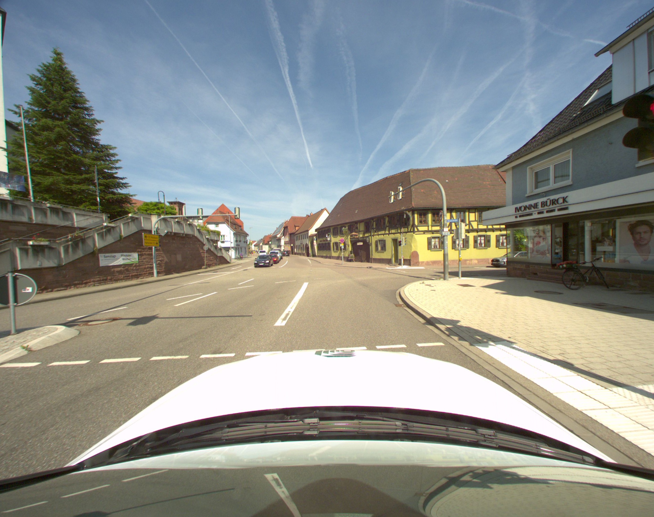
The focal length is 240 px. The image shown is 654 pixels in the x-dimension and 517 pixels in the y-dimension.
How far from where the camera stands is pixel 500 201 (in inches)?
569

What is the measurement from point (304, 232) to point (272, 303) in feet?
174

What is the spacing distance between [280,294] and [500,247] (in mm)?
28566

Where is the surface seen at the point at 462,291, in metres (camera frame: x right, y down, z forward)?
(4.84, 1.27, 9.06)

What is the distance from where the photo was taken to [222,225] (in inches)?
1981

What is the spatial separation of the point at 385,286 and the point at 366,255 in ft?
78.1

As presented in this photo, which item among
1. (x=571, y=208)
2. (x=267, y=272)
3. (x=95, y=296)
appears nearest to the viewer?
(x=571, y=208)

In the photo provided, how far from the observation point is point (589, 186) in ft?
31.4

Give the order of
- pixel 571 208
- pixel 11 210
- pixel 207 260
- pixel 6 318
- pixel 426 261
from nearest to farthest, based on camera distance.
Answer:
pixel 6 318 < pixel 571 208 < pixel 11 210 < pixel 426 261 < pixel 207 260

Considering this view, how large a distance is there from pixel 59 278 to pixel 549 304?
21650mm

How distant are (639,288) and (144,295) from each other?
18704 millimetres

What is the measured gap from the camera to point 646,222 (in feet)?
27.7

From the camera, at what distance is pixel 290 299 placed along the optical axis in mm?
9089

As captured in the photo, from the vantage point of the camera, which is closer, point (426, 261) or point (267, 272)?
point (267, 272)

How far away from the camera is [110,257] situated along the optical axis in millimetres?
16722

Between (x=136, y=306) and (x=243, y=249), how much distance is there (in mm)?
52415

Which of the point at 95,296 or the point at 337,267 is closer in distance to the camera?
the point at 95,296

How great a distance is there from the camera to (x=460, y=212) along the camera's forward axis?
2792cm

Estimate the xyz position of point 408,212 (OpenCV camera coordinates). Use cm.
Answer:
(866, -496, 2769)

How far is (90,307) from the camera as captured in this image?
8.28 metres

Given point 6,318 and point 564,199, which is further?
point 564,199

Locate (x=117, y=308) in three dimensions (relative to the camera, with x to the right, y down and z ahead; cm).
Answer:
(-681, 161, 779)

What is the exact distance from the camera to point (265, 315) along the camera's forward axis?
21.5 ft
